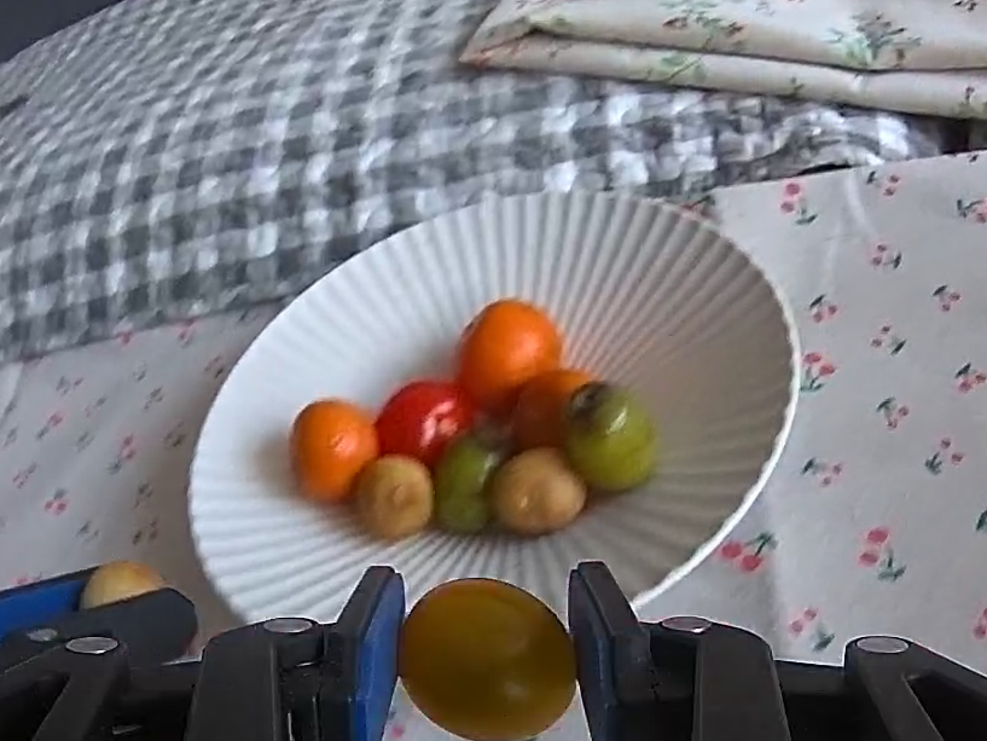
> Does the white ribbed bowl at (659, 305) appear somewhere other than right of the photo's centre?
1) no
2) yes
1)
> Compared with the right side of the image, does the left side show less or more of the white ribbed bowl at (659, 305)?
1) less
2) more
1)
